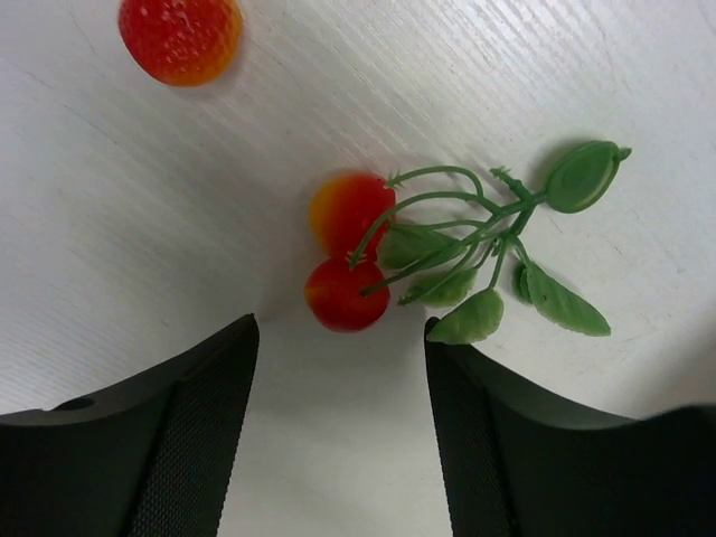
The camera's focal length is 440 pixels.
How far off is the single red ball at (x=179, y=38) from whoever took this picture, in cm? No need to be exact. It's 9 cm away.
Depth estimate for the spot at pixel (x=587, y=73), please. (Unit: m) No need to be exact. I'd estimate 0.12 m.
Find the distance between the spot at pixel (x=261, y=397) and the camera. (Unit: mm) Around 170 mm.
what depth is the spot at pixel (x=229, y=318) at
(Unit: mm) Maybe 151 mm.
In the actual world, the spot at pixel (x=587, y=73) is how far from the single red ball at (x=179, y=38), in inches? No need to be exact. I get 4 in.
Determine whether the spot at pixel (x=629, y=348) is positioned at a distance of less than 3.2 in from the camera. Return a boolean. False
